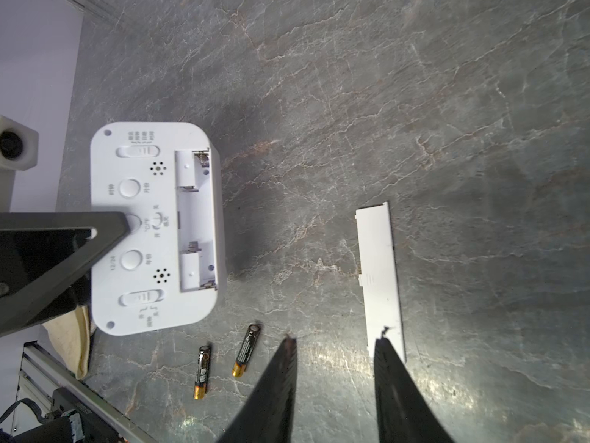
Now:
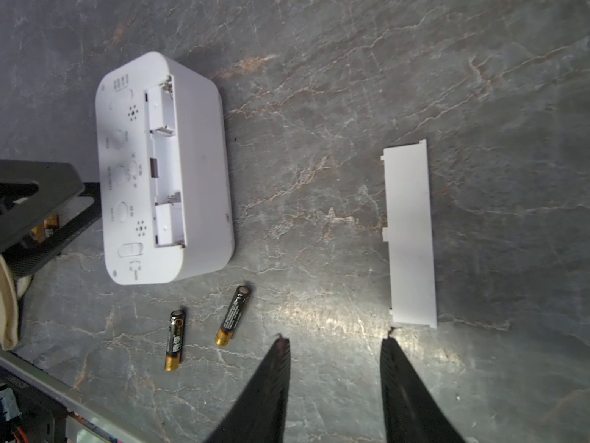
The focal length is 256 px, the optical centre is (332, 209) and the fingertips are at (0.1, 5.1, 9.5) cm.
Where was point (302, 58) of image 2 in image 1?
[296, 142]
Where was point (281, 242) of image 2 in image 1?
[283, 287]
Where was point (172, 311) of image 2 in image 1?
[201, 346]
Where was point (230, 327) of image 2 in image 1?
[243, 360]
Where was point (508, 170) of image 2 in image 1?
[452, 225]
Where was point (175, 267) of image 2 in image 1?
[207, 307]
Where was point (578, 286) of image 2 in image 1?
[518, 325]
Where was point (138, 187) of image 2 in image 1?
[161, 236]
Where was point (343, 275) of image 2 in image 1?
[330, 315]
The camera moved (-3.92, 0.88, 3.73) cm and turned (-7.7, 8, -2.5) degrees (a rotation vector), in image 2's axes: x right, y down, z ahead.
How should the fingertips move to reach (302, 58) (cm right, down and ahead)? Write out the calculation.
Same point in image 1: (296, 142)
Lens distortion: small
Corrected for the turn = (296, 142) rotated by (7.7, -8, 2.5) degrees = (260, 98)
Parallax in x = 260 - 302 = -42 px
Pixels from centre = 260 - 332 = -72 px
Depth = (focal length * move right - pixels from centre * move ahead) / parallax = (256 * (-3.92) - (-72) * 3.73) / (-42) = (-1003.52 - (-268.56)) / (-42) = -734.96 / (-42) = 17.5 cm
Right of the camera: about -2.1 cm
Down from the camera: about -9.7 cm
Offset = (right, down, depth) - fingertips = (-2.1, -9.7, 17.5) - (0.1, 5.1, 9.5) = (-2.2, -14.8, 8.0) cm
Would the fingertips close on that exact spot? no
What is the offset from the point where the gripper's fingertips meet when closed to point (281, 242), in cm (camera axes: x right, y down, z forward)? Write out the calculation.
Same point in image 1: (283, 287)
Lens distortion: small
Corrected for the turn = (283, 287) rotated by (7.7, -8, 2.5) degrees = (244, 250)
Parallax in x = 244 - 281 = -37 px
Pixels from centre = 244 - 332 = -88 px
Depth = (focal length * move right - pixels from centre * move ahead) / parallax = (256 * (-3.92) - (-88) * 3.73) / (-37) = (-1003.52 - (-328.24)) / (-37) = -675.28 / (-37) = 18.3 cm
Right of the camera = (x - centre x) * depth / focal length = (281 - 332) * 18.3 / 256 = -3.6 cm
Down from the camera = (y - centre y) * depth / focal length = (242 - 209) * 18.3 / 256 = 2.4 cm
Offset = (right, down, depth) - fingertips = (-3.6, 2.4, 18.3) - (0.1, 5.1, 9.5) = (-3.7, -2.7, 8.8) cm
Would the fingertips close on that exact spot? no
